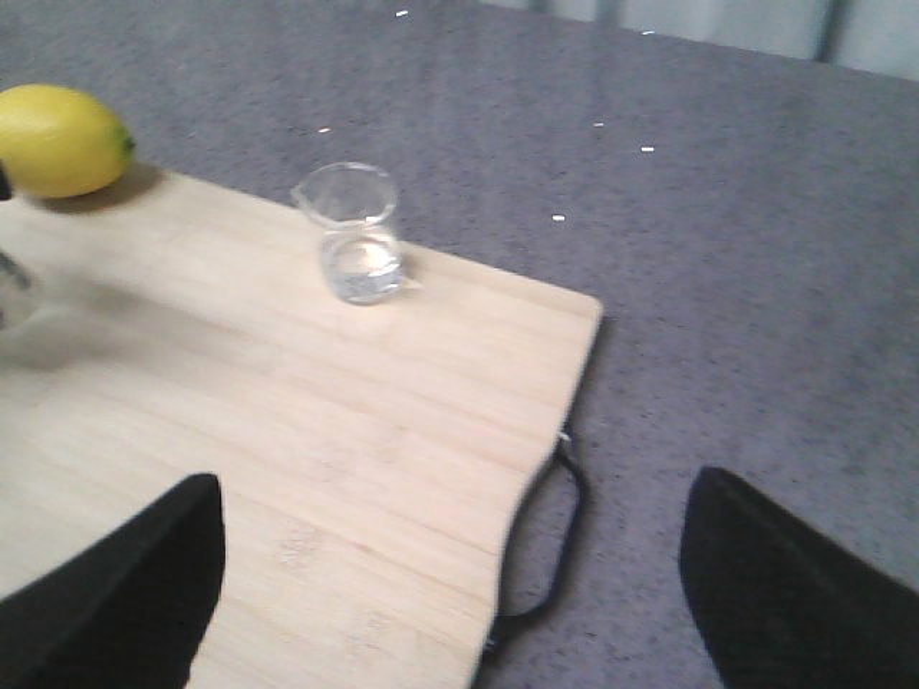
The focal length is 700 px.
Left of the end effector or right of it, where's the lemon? left
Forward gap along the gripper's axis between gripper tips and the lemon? 12.1 in
